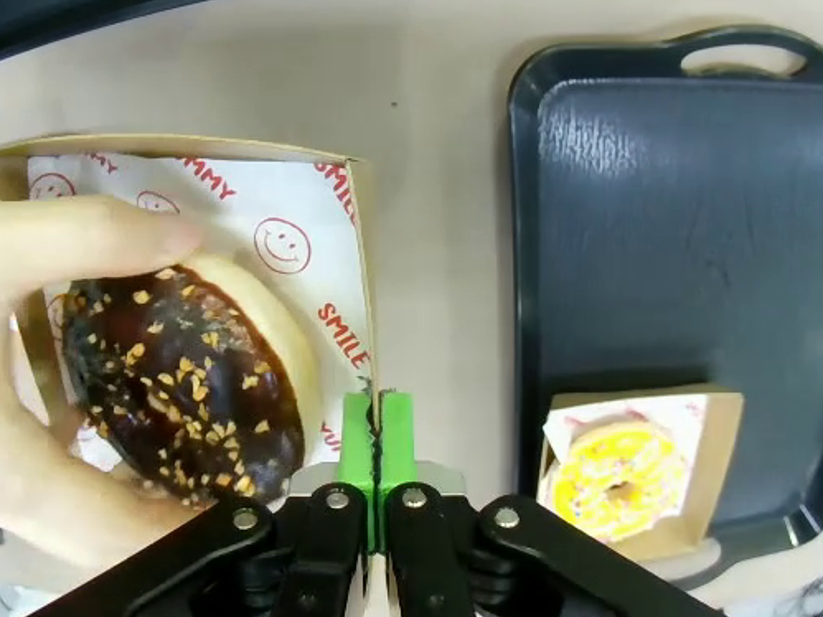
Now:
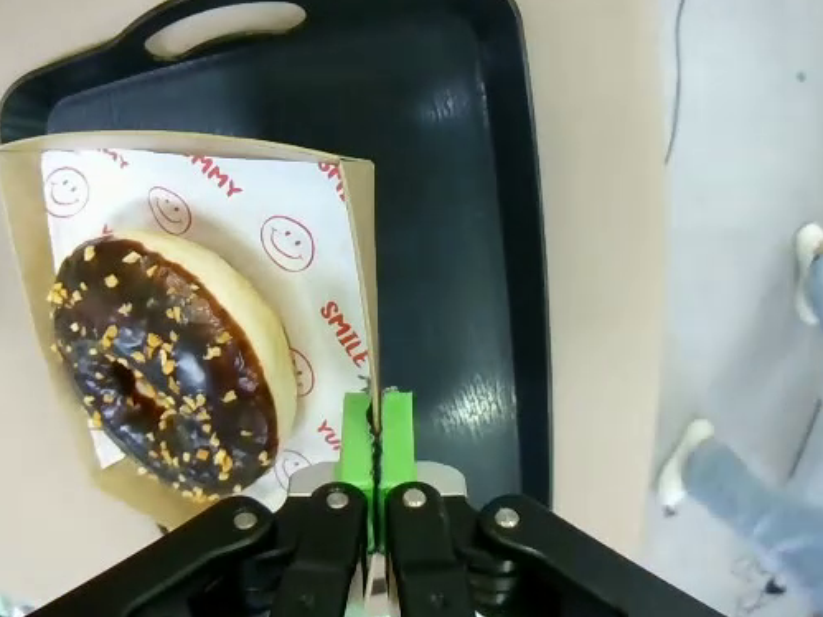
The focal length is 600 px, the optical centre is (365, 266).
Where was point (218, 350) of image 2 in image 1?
moved
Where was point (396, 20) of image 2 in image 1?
out of view
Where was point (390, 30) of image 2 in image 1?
out of view
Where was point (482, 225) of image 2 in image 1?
out of view
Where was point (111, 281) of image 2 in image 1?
moved
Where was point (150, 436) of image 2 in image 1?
moved
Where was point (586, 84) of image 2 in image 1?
out of view
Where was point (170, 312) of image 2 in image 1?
moved
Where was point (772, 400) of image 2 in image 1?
out of view
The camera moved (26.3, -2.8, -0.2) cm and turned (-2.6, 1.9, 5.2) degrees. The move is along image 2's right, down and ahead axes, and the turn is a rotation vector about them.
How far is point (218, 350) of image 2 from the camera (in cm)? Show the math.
Match in image 1: it moved, so can't triangulate
Depth ≈ 14.6 cm
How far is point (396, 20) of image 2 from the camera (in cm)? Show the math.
Match in image 1: out of view, so can't triangulate
Depth ≈ 28.4 cm
